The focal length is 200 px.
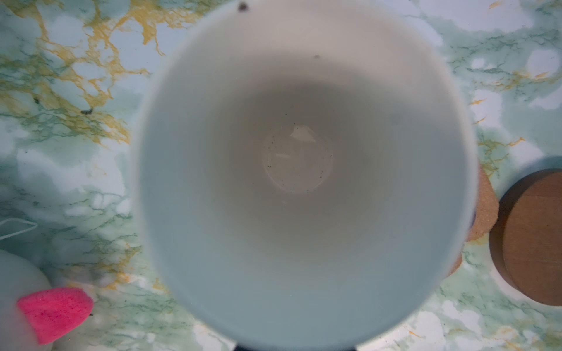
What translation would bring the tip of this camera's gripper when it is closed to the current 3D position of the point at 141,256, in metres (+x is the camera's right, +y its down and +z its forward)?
(-0.128, 0.023, 0.073)

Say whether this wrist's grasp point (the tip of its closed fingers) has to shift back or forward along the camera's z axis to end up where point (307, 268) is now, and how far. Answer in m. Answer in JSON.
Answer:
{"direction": "back", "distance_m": 0.017}

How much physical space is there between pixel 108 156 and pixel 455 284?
1.051 feet

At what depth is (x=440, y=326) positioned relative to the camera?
182 mm

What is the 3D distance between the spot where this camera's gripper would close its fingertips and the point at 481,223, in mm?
180

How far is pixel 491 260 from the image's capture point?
0.18m

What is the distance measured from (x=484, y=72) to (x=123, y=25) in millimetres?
300

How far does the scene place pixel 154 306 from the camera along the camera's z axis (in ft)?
0.56

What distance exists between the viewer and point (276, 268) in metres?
0.08

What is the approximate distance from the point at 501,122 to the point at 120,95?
0.32 meters

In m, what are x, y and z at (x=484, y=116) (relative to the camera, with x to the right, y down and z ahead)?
(0.167, -0.039, 0.169)

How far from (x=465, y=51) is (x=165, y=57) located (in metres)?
0.25

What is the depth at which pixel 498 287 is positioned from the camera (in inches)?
7.12

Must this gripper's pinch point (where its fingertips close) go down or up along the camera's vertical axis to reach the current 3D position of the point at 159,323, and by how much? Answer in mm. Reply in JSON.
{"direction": "down", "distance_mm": 81}

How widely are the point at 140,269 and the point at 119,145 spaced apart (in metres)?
0.10

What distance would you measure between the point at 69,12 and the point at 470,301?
411 mm

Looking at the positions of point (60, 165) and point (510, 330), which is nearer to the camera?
point (60, 165)

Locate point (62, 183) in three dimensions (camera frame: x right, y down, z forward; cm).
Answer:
(-18.8, 1.5, 16.2)

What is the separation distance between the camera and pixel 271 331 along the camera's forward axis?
2.16 inches

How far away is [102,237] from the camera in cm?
16.6

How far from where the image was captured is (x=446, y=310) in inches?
7.13

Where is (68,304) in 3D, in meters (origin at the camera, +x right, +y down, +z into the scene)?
(-0.156, 0.092, 0.139)

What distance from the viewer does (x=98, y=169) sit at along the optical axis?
162 mm
